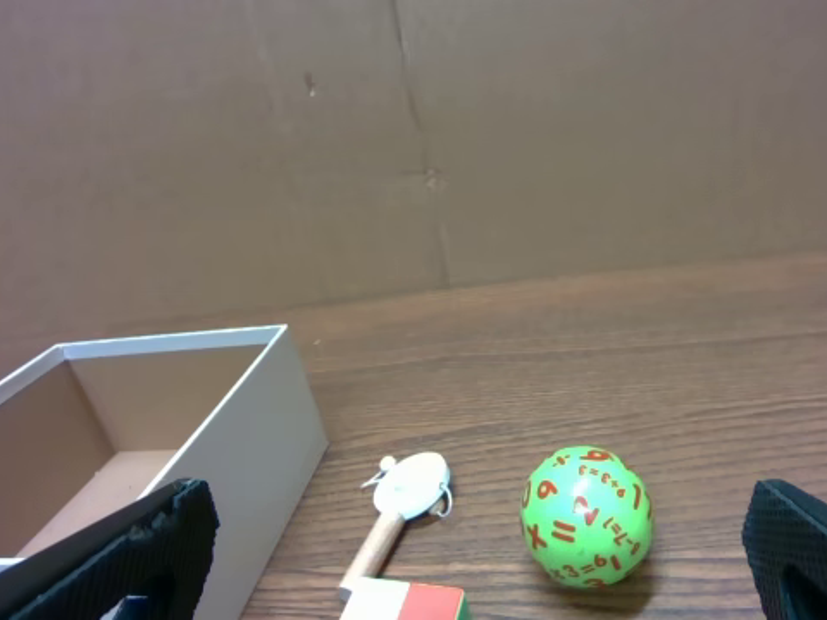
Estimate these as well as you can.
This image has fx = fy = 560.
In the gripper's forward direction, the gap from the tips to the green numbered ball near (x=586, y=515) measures 0.12 m.
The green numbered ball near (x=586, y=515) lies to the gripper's right.
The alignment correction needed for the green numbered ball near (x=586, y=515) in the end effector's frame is 0.05 m right and 0.12 m down.
